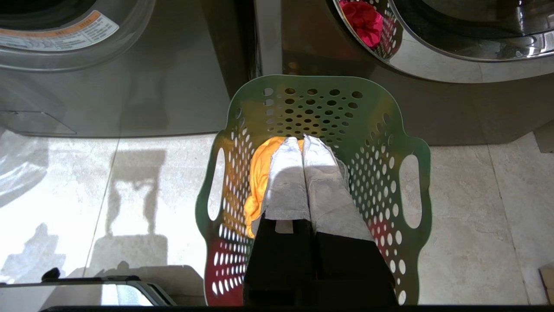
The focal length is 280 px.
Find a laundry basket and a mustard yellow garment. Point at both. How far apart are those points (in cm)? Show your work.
Laundry basket: at (337, 108), depth ≈ 52.3 cm
Mustard yellow garment: at (260, 163), depth ≈ 58.3 cm
Gap across the image ≈ 18.1 cm
Depth gap = 58.3 − 52.3 = 6.0 cm
Distance = √(gap across the image² + depth gap²) = √(18.1² + 6.0²) = 19.1 cm
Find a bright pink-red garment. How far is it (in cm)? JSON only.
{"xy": [364, 17], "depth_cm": 36.3}
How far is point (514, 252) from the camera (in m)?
0.63
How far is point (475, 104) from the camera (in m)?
0.55
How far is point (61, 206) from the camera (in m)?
0.69
